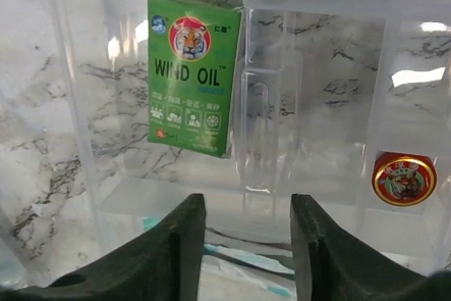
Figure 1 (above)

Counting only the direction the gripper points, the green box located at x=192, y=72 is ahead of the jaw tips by 3.2 centimeters.
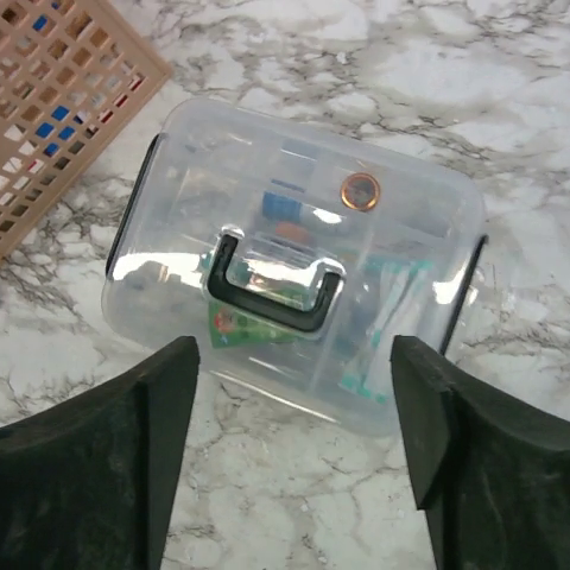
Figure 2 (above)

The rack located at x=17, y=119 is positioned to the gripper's left.
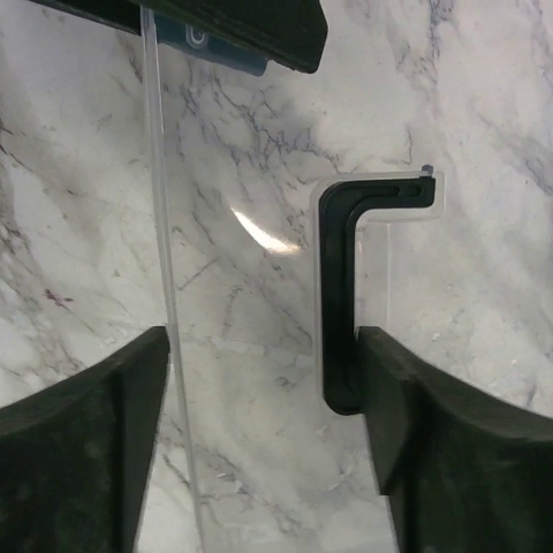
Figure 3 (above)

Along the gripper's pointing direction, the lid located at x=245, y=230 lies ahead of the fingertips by 6.9 centimeters.
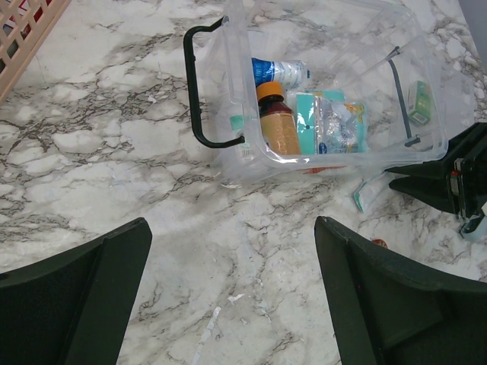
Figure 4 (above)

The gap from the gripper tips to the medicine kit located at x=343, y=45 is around 39.7 centimeters.
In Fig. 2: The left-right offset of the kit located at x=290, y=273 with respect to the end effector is 0.7 centimeters to the left.
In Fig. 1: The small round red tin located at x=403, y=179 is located 6.5 centimeters from the end effector's fingertips.
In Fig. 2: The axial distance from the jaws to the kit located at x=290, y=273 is 10.8 centimeters.
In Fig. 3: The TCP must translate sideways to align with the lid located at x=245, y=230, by 0.9 centimeters to the left.
